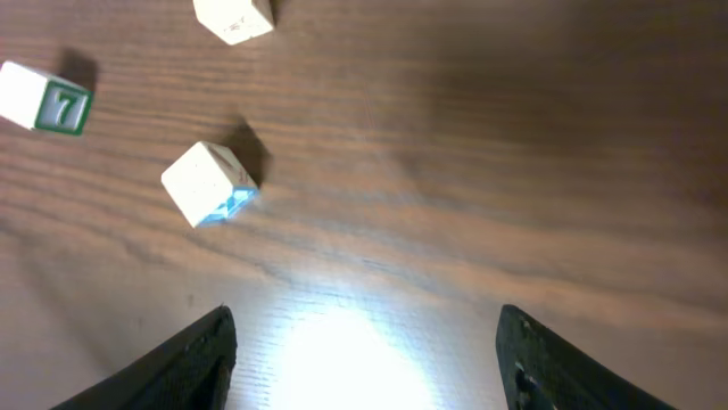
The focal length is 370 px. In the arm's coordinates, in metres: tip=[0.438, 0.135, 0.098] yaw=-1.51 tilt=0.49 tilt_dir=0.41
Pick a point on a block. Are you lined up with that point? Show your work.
Block: pixel (43, 101)
Going straight down, the gripper lands at: (396, 273)
Offset right in the picture ≈ -0.195 m
Offset up in the picture ≈ 0.093 m
Picture right, in the arm's axes = (cos(yaw), sin(yaw)) = (cos(-1.51), sin(-1.51)) = (0.061, -0.998)
Picture up, in the arm's axes = (-sin(yaw), cos(yaw)) = (0.998, 0.061)
Move = offset right × picture right + offset up × picture up = -0.195 × (0.061, -0.998) + 0.093 × (0.998, 0.061) = (0.081, 0.200) m
Target = tip + move = (0.438, 0.135) + (0.081, 0.200) = (0.519, 0.335) m
Distance to move = √(0.081² + 0.200²) = 0.216 m
Lined up (within 0.02 m)? 0.216 ≥ 0.02, so no
